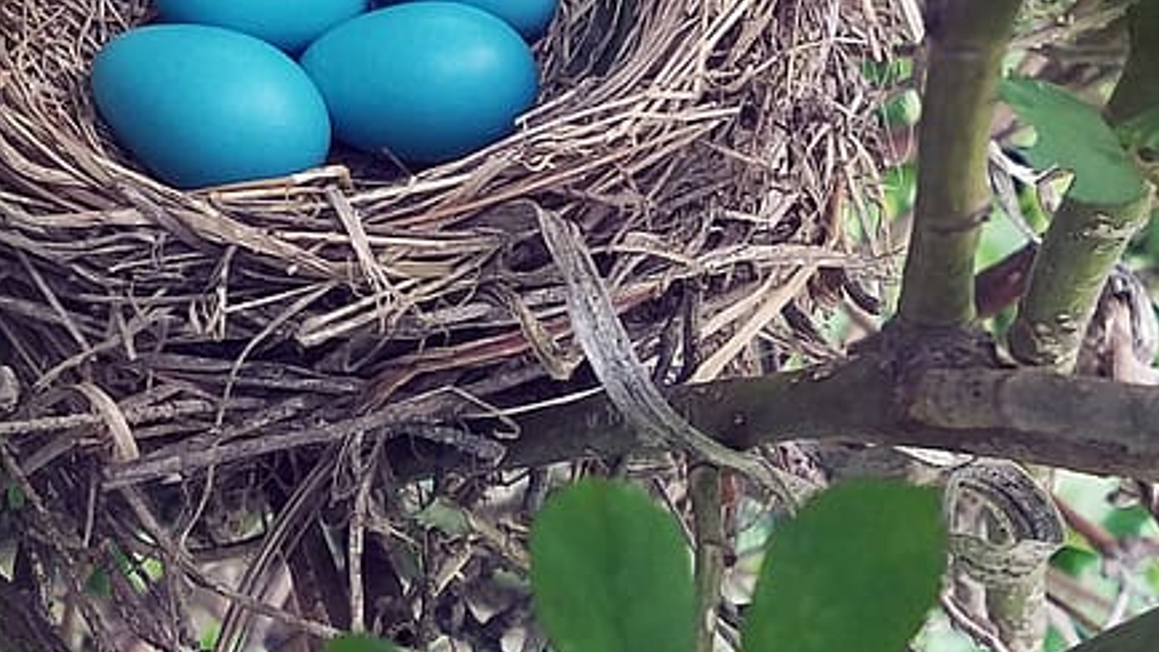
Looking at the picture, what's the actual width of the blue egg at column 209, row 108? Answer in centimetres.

2

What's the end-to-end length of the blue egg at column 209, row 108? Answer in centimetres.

3

